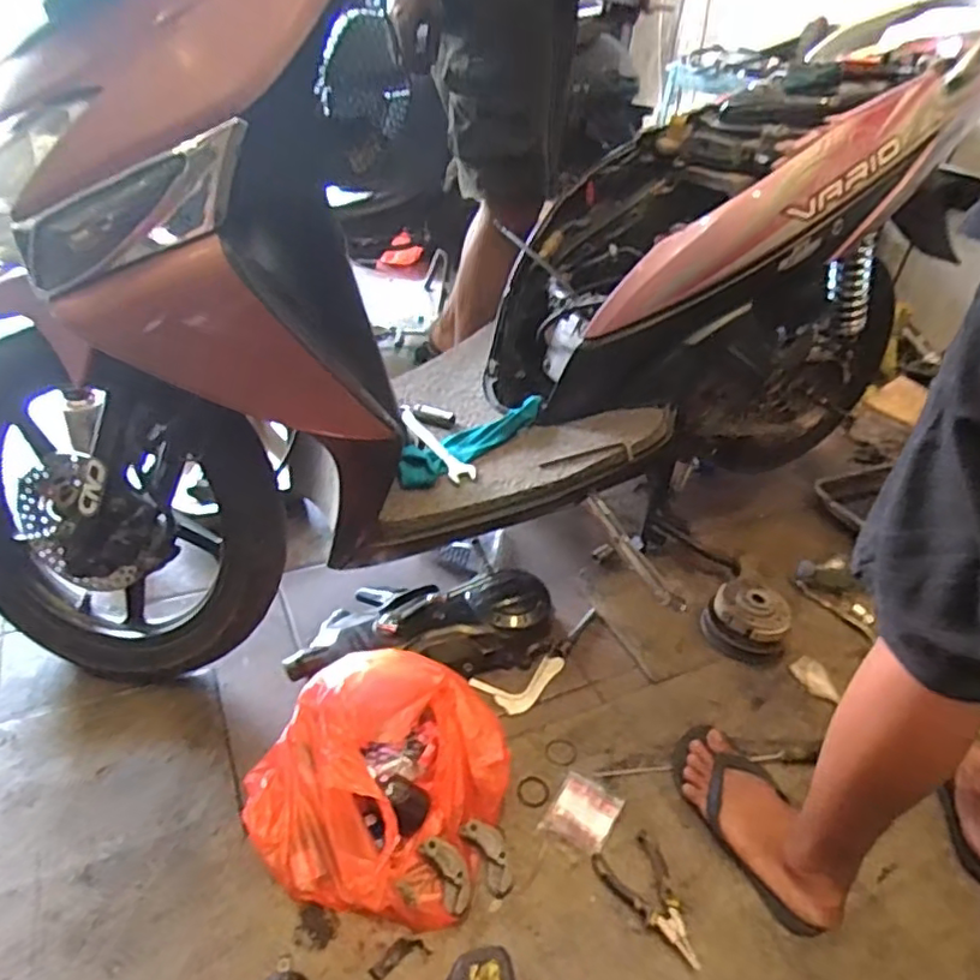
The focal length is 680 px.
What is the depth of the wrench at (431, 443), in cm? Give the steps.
Edges: (400, 412), (475, 480)
Physical size across the view ≈ 15.5 cm
Apparent size = √((475 - 400)² + (480 - 412)²) = 101 px
Depth = focal length × physical size / apparent size = 680 × 15.5 / 101 = 104.4 cm
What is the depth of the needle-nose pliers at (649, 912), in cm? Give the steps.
Edges: (592, 855), (699, 970)
Physical size across the view ≈ 18.7 cm
Apparent size = √((699 - 592)² + (970 - 855)²) = 157 px
Depth = focal length × physical size / apparent size = 680 × 18.7 / 157 = 81.0 cm
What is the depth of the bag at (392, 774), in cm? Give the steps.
Edges: (381, 649), (383, 919)
Physical size across the view ≈ 34.1 cm
Apparent size = √((383 - 381)² + (919 - 649)²) = 270 px
Depth = focal length × physical size / apparent size = 680 × 34.1 / 270 = 85.9 cm
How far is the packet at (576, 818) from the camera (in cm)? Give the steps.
Edges: (597, 781), (567, 842)
Physical size across the view ≈ 8.8 cm
Apparent size = √((597 - 567)² + (842 - 781)²) = 68 px
Depth = focal length × physical size / apparent size = 680 × 8.8 / 68 = 88.0 cm
